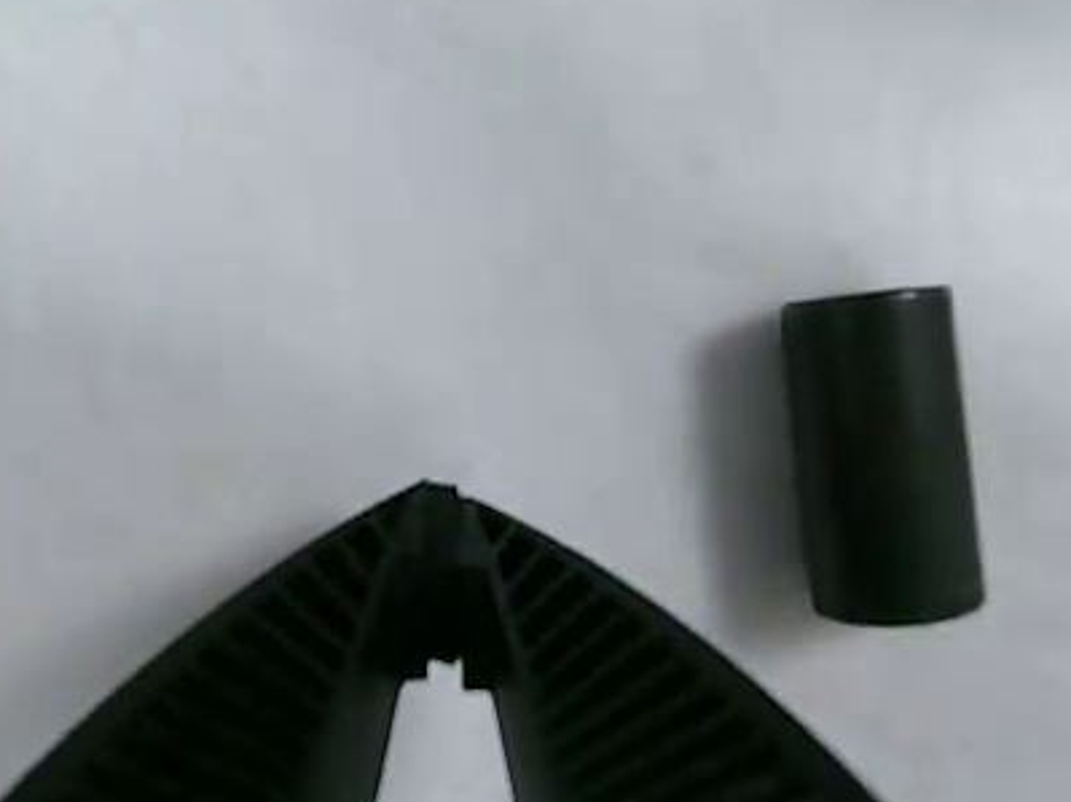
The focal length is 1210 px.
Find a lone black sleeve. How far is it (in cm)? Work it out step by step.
Position in the image: (884, 457)
Edges: (861, 293), (900, 626)
Apparent size = √((900 - 861)² + (626 - 293)²) = 335 px
True size ≈ 3.5 cm
Distance from the camera = focal length × true size / apparent size = 1210 × 3.5 / 335 = 12.6 cm
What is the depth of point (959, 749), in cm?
14.3
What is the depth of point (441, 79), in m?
0.137
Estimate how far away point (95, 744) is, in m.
0.092
